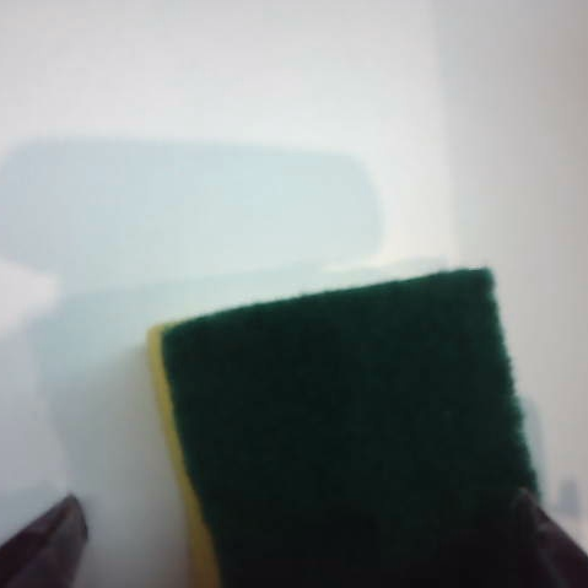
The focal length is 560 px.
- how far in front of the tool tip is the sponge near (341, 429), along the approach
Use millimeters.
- 11 millimeters.
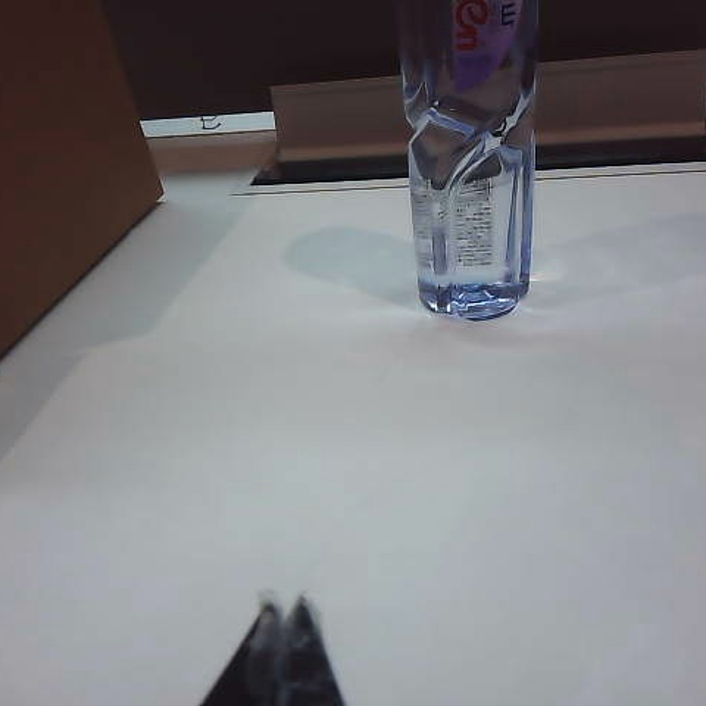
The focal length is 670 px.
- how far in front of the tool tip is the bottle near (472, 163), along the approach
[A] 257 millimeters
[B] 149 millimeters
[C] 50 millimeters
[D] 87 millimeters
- [A] 257 millimeters
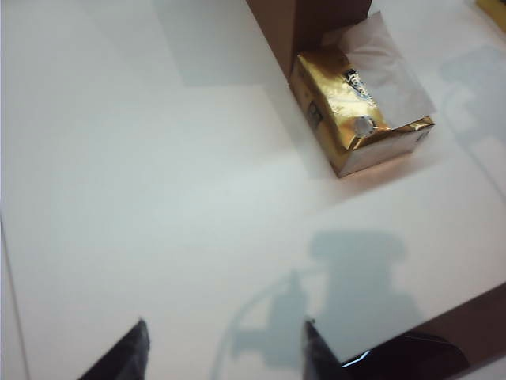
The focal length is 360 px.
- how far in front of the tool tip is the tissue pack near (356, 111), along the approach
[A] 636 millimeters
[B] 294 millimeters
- [B] 294 millimeters
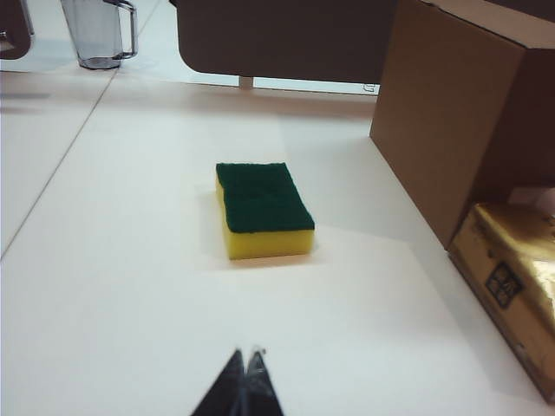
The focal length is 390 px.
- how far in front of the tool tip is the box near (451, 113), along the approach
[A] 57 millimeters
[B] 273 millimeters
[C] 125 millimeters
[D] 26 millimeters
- [B] 273 millimeters
